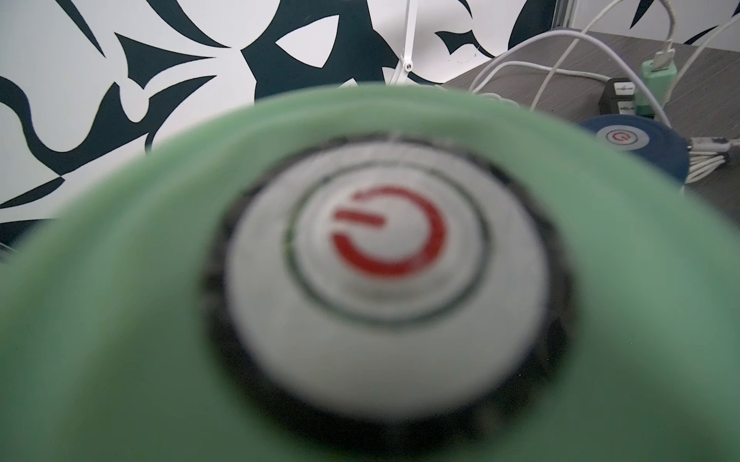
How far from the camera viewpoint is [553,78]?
1.558 feet

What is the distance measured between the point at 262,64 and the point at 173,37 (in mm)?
122

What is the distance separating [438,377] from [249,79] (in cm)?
52.0

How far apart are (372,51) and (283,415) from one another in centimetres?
57.0

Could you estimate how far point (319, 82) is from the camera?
502mm

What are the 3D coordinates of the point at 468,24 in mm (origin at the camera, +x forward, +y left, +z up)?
(570, -202, 408)

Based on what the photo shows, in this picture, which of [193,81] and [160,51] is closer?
[160,51]

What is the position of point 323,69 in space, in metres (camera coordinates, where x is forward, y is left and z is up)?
(0.493, 0.101, 0.273)

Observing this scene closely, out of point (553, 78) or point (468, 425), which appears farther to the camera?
point (553, 78)

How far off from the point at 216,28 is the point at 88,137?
249mm

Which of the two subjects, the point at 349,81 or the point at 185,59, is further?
the point at 349,81

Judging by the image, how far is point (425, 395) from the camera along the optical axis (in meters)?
0.066

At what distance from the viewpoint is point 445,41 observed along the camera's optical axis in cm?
56.8

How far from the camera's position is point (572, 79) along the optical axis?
45.7 cm

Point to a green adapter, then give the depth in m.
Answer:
(656, 79), 0.297 m

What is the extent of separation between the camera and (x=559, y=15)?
0.626 metres

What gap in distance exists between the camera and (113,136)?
40.5cm

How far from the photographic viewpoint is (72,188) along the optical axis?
1.335ft
